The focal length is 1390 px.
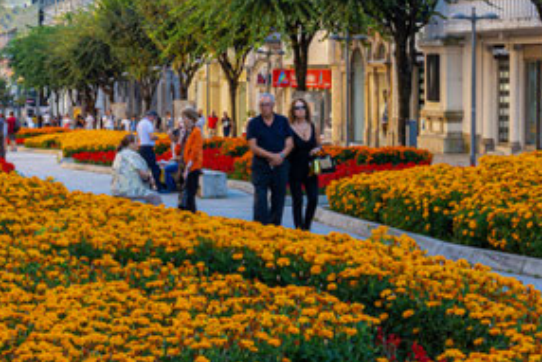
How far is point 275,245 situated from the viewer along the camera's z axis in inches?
384

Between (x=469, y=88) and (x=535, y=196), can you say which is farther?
(x=469, y=88)

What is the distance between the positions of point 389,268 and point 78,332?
2612mm

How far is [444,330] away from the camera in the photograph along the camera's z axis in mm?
8043

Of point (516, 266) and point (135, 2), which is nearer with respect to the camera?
point (516, 266)

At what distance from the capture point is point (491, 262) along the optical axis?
1463cm

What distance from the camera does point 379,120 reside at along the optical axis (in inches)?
2251

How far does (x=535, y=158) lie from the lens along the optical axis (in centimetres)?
2030

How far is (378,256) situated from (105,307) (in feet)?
7.83

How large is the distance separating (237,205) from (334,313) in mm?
17106

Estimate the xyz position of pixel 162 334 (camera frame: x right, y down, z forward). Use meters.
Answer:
(-0.55, 0.77, 7.01)

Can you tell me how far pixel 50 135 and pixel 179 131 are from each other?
36.1 meters

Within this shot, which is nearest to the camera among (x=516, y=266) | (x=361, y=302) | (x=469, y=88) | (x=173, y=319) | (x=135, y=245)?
(x=173, y=319)

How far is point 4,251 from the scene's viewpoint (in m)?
10.2

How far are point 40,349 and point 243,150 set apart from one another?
2649 centimetres

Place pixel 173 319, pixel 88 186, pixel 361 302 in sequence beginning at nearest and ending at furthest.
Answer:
pixel 173 319, pixel 361 302, pixel 88 186

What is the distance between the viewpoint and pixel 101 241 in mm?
10382

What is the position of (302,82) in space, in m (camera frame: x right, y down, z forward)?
(0.79, -2.48, 35.03)

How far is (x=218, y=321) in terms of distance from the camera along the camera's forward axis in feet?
24.1

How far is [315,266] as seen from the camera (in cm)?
896

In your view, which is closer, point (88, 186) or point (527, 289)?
point (527, 289)

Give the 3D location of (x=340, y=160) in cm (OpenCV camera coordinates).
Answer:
(135, -41, 2709)

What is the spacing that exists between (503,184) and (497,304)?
831cm
